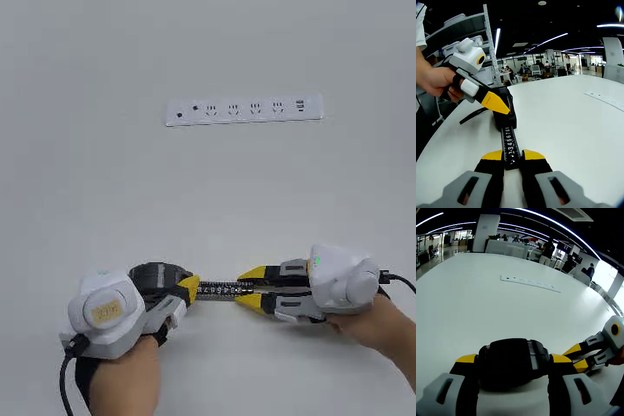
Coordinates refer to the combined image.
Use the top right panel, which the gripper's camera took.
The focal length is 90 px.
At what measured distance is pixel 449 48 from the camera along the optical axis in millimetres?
828

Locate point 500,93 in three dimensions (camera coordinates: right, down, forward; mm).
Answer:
(-39, -21, 180)

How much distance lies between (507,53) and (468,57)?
5985mm

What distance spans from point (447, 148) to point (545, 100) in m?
0.310

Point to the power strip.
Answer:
[618, 104]

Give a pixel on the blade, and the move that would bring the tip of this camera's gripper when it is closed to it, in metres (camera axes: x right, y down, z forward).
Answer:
(509, 142), offset (-0.012, -0.007, 0.006)

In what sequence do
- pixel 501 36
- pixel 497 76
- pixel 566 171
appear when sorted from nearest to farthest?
pixel 566 171, pixel 497 76, pixel 501 36

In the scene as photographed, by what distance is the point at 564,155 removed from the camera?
0.339 ft

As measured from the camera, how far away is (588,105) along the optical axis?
0.212 m

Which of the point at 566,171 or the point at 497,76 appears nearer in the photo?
the point at 566,171

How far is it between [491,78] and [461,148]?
1191 millimetres

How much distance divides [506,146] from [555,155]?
0.238 feet

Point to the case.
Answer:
(507, 121)

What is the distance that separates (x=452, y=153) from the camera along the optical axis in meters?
0.125

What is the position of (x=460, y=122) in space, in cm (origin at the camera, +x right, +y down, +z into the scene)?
(-18.4, 5.5, 23.5)

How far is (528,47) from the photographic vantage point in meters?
5.071

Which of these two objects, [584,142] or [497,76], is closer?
[584,142]

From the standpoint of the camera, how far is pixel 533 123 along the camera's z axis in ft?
0.626

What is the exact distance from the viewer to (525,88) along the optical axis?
0.512 metres

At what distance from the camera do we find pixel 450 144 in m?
0.151
